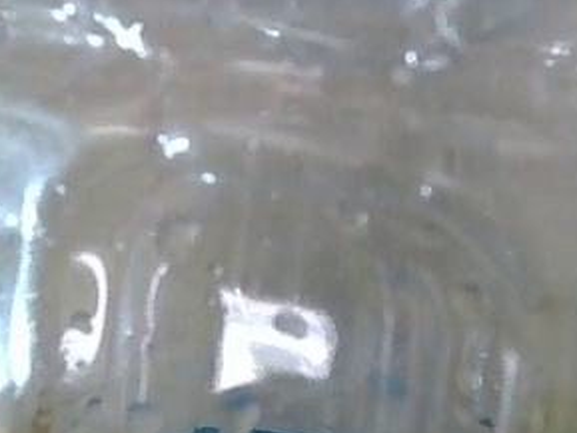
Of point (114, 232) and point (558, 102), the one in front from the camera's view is point (114, 232).
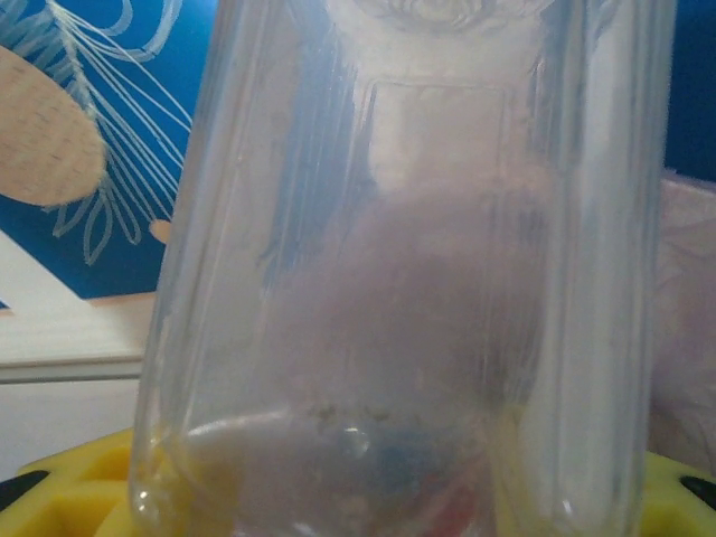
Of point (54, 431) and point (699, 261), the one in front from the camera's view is point (699, 261).
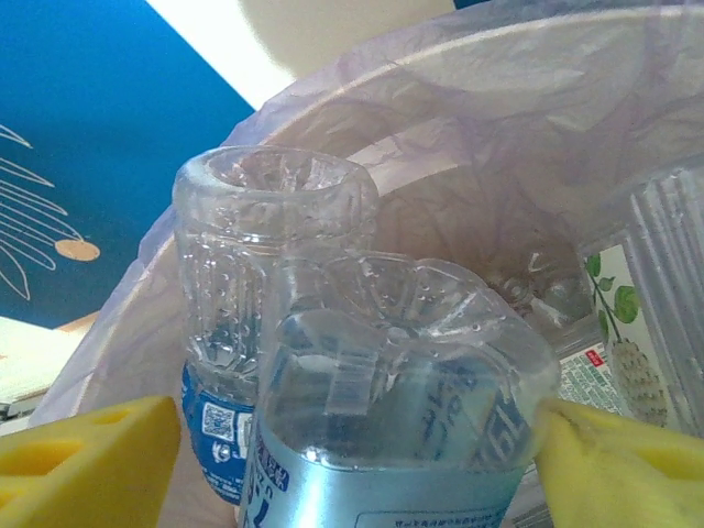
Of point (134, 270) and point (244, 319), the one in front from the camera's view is point (244, 319).
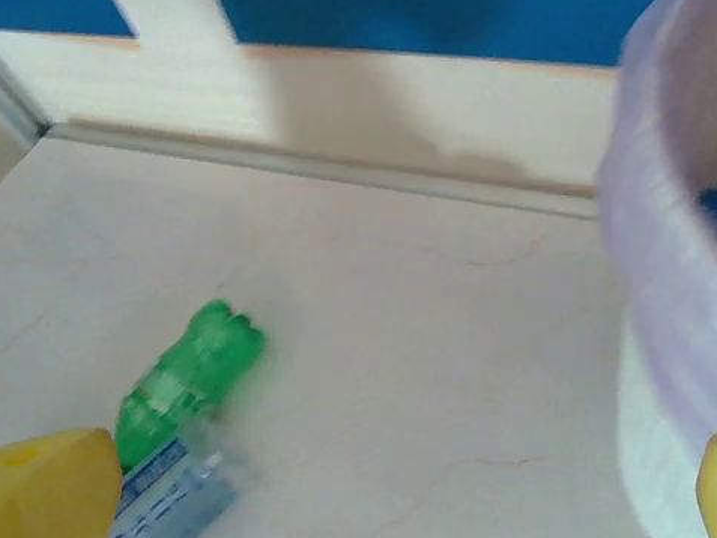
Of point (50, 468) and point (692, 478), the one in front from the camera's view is point (50, 468).
